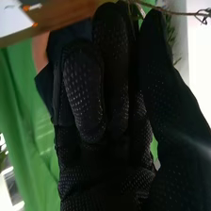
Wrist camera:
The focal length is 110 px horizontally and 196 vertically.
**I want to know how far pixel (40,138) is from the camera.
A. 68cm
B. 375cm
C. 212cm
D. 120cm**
D

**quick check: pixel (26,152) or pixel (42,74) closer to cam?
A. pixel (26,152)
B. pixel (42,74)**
B

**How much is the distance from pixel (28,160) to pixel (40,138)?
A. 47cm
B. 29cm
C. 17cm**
C

